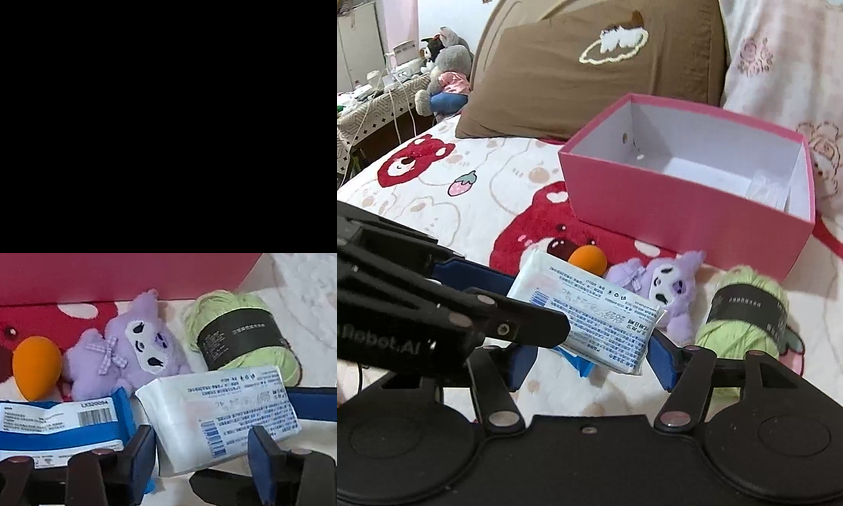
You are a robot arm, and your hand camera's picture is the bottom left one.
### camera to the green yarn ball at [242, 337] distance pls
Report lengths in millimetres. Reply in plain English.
The camera is 311 millimetres from the green yarn ball at [242, 337].

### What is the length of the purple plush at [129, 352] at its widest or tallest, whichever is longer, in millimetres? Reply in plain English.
Looks like 94 millimetres.

